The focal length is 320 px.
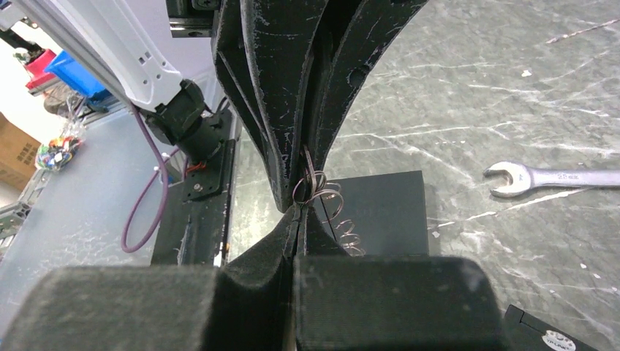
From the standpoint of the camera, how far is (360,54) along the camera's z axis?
10.1 centimetres

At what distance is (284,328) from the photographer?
0.06m

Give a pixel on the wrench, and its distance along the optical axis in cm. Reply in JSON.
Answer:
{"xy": [556, 178], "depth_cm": 31.7}

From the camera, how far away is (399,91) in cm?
48.2

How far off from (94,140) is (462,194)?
0.82 m

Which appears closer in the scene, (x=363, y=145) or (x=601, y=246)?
(x=601, y=246)

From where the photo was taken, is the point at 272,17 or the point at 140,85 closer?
the point at 272,17

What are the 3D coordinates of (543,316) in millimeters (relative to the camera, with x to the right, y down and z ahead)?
(189, 118, 260)

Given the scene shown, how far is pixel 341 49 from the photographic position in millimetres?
96

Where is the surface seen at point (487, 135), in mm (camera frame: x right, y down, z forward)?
(207, -46, 381)

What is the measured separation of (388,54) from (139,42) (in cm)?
38.1

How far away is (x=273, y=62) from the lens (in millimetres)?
94

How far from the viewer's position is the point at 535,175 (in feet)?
1.06

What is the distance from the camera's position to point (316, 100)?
115 millimetres

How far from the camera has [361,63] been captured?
10.5cm

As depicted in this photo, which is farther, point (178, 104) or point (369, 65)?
point (178, 104)

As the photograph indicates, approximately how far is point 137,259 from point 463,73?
0.55 metres

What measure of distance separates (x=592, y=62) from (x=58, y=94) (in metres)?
1.64
